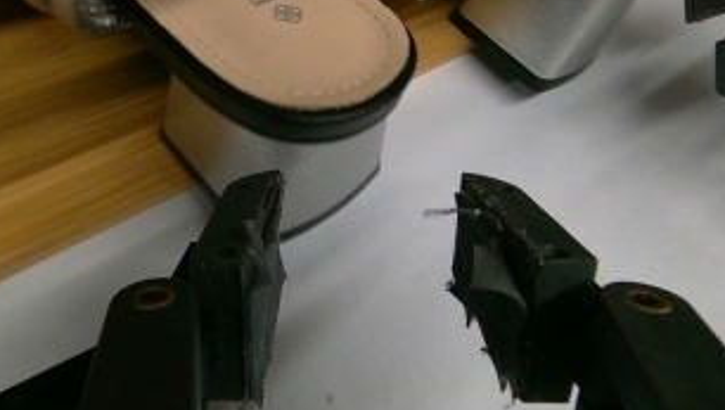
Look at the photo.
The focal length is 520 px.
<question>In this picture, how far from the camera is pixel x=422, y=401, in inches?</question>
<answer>5.7 in</answer>
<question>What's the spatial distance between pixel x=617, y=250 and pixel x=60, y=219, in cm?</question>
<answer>18.2 cm</answer>
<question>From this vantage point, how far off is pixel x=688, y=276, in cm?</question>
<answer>19.5 cm</answer>
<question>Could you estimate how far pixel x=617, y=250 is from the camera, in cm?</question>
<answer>19.1 cm</answer>
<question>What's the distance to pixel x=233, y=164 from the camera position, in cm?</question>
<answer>9.4 cm</answer>
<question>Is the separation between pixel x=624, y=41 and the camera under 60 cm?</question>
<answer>yes</answer>
